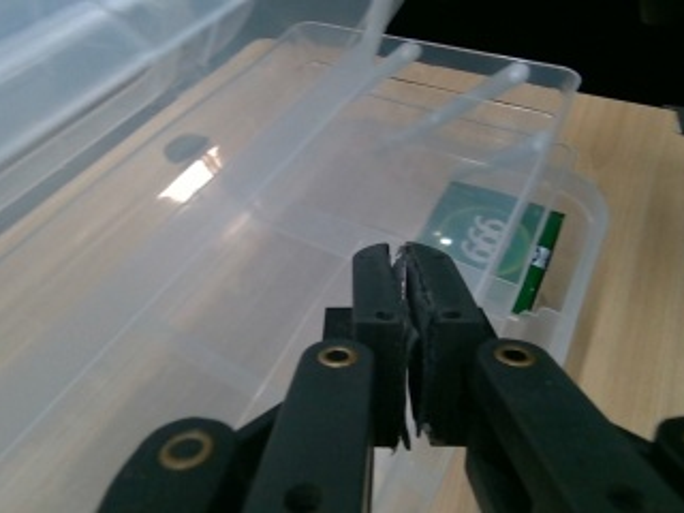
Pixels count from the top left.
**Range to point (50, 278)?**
0.394m

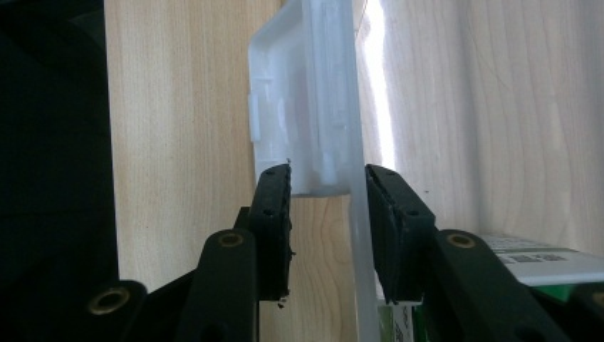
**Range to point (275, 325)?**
0.174m

